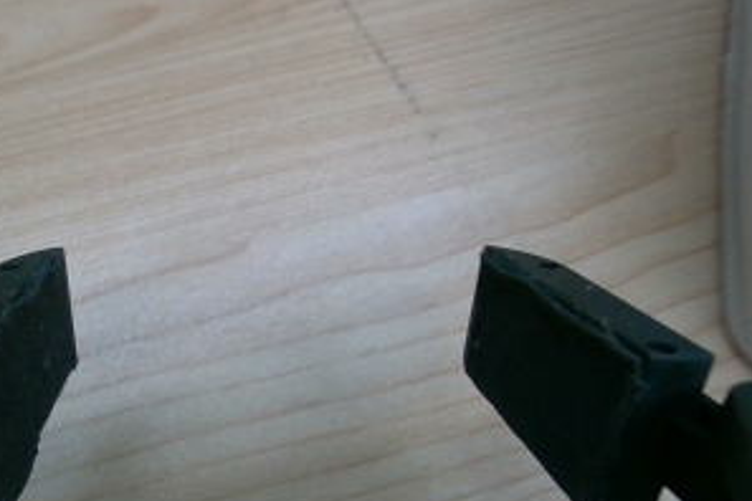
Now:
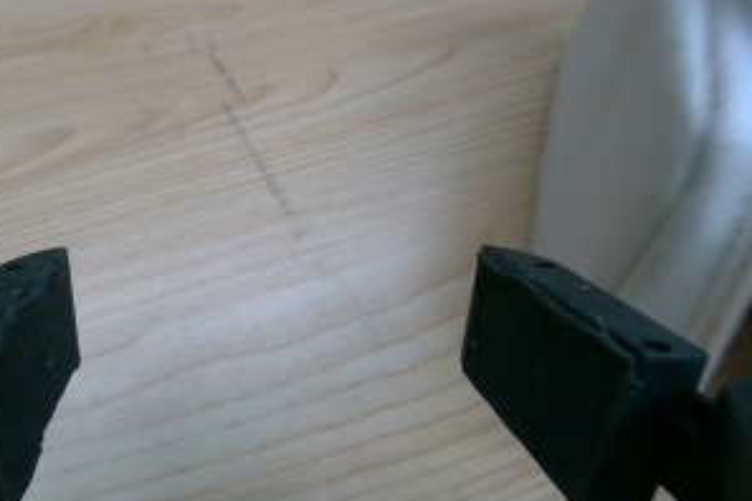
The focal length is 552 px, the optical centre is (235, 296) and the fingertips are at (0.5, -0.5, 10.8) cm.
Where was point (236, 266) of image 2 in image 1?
[361, 168]
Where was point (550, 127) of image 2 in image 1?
[735, 22]
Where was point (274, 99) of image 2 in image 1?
out of view
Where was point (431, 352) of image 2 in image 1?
[607, 278]
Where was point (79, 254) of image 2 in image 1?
[170, 147]
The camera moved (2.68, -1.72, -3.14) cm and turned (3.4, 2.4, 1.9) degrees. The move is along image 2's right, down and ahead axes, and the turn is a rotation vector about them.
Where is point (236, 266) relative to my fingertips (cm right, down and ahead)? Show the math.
Match in image 1: (361, 168)
Lens distortion: small
Corrected for the turn = (361, 168) rotated by (-3.4, -2.4, -1.9) degrees = (332, 199)
Shift in x = 332 − 236 = 96 px
Pixels from centre = 332 − 235 = 97 px
Depth = (focal length × move right − pixels from centre × move ahead) ÷ shift = (552 × 2.68 − 97 × (-3.14)) ÷ 96 = (1479.36 − (-304.58)) ÷ 96 = 1783.94 ÷ 96 = 18.6 cm
Right of the camera = (x − centre x) × depth ÷ focal length = (236 − 235) × 18.6 ÷ 552 = 0.0 cm
Down from the camera = (y − centre y) × depth ÷ focal length = (266 − 296) × 18.6 ÷ 552 = -1.0 cm
From the fingertips = (right, down, depth) − fingertips = (0.0, -1.0, 18.6) − (0.5, -0.5, 10.8) = (-0.5, -0.5, 7.8) cm
Between the fingers? no
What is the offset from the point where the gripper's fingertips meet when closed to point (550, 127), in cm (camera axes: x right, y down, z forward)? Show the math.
Match in image 1: (735, 22)
Lens distortion: small
Corrected for the turn = (735, 22) rotated by (-3.4, -2.4, -1.9) degrees = (674, 55)
Shift in x = 674 − 550 = 124 px
Pixels from centre = 674 − 235 = 439 px
Depth = (focal length × move right − pixels from centre × move ahead) ÷ shift = (552 × 2.68 − 439 × (-3.14)) ÷ 124 = (1479.36 − (-1378.46)) ÷ 124 = 2857.82 ÷ 124 = 23.0 cm
Right of the camera ≈ 13.2 cm
Down from the camera ≈ -7.2 cm
From the fingertips = (right, down, depth) − fingertips = (13.2, -7.2, 23.0) − (0.5, -0.5, 10.8) = (12.7, -6.7, 12.2) cm
Between the fingers? no
